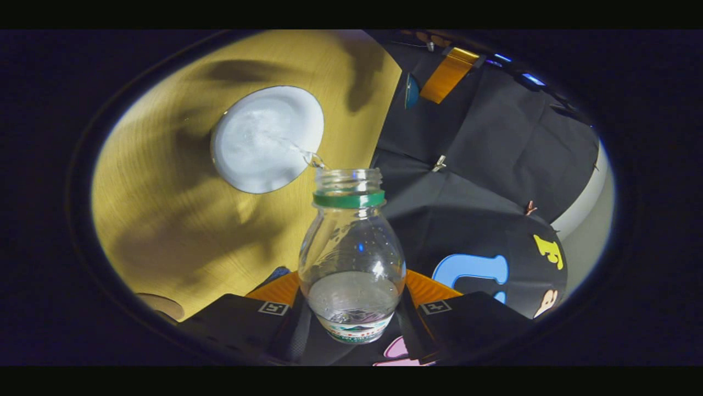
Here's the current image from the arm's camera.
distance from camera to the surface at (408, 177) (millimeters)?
Close to 750 millimeters.

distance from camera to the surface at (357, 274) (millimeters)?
Close to 79 millimeters.

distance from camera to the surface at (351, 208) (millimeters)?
Close to 81 millimeters.

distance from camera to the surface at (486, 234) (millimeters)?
Close to 461 millimeters.

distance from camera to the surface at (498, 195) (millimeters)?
Close to 533 millimeters.

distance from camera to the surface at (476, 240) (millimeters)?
Close to 463 millimeters.

